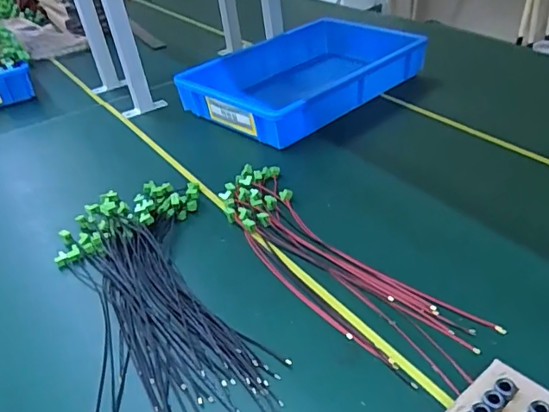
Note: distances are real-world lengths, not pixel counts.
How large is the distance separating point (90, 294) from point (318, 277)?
10.61 inches

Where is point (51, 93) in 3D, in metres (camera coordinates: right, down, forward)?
(-0.462, -0.232, 1.111)

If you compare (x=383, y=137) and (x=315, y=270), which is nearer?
(x=315, y=270)

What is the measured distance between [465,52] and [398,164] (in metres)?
0.370

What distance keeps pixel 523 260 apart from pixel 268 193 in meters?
0.352

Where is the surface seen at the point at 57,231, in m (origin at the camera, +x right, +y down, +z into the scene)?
(-0.290, 0.036, 0.705)

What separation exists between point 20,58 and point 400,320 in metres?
0.873

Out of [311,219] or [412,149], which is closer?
[311,219]

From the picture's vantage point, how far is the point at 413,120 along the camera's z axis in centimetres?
86.2

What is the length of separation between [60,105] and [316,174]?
1.880 feet

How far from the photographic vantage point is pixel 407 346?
0.499m

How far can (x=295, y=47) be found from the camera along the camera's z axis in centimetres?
108.9

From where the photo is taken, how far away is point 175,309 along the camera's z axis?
1.838 ft

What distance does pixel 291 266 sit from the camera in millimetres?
610

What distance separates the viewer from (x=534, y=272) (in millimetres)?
618

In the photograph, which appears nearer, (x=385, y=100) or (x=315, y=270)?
(x=315, y=270)

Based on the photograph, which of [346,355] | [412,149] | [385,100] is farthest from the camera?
[385,100]

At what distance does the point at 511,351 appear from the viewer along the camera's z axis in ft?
1.593

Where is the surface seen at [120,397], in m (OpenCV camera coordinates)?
(-0.146, 0.182, 0.486)

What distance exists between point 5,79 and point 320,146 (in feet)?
2.042

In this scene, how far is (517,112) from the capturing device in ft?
3.639

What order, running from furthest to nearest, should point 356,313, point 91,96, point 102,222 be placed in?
point 91,96 > point 102,222 > point 356,313

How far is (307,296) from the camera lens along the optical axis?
571 mm
